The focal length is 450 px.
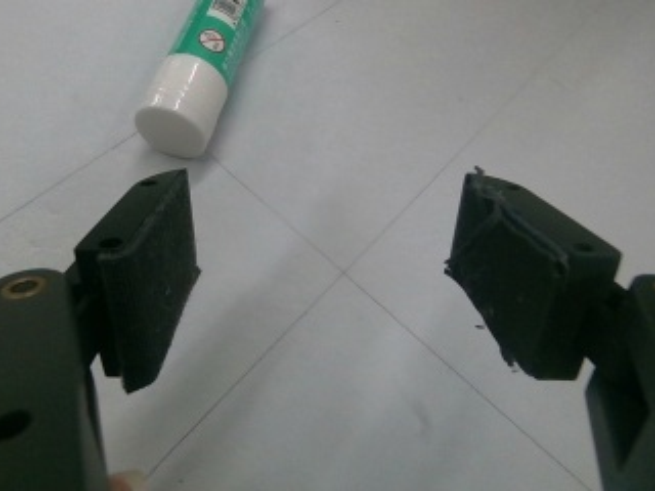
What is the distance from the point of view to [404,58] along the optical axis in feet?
0.66

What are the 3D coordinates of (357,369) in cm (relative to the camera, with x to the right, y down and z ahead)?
(0.9, 3.8, 13.8)

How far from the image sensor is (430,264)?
15.9 cm

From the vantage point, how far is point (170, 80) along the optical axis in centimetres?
14.4

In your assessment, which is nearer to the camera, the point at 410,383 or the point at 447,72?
the point at 410,383

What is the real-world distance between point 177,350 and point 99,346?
0.173 ft

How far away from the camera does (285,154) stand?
6.65 inches

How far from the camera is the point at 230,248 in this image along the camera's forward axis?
148mm

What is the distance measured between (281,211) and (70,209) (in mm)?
72

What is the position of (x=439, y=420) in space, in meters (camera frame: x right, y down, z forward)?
(0.033, 0.053, 0.136)

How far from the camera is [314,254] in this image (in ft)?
0.50

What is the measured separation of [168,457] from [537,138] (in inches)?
7.24

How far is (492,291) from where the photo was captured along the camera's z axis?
0.10 m

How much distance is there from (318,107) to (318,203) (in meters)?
0.04

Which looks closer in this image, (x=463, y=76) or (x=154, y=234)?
(x=154, y=234)

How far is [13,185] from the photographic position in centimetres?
14.4

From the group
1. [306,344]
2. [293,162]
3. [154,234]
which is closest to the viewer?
[154,234]
